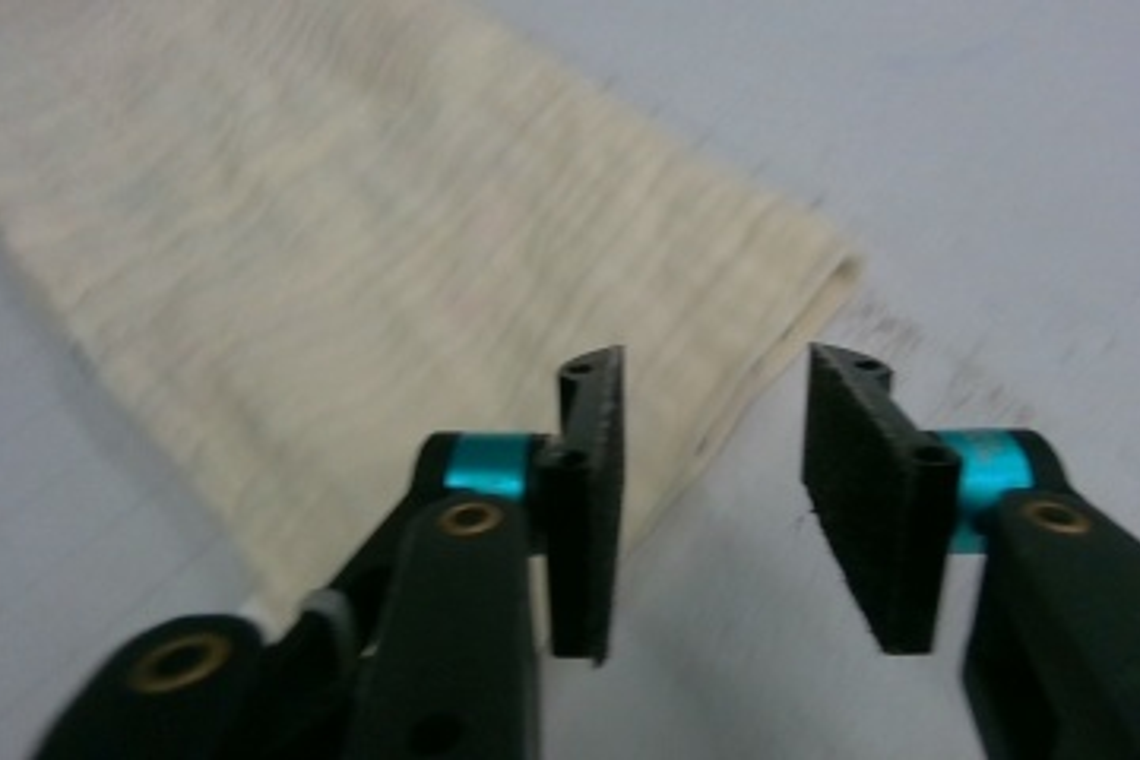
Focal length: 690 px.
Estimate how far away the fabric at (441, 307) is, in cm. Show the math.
Actual span ≈ 19.9 cm
Edges: (45, 307), (834, 307)
Apparent span = 834 − 45 = 789 px
Depth = focal length × actual span ÷ apparent span = 690 × 19.9 ÷ 789 = 17.4 cm
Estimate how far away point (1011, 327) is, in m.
0.160
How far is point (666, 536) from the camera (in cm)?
13.7
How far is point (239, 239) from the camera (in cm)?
18.5
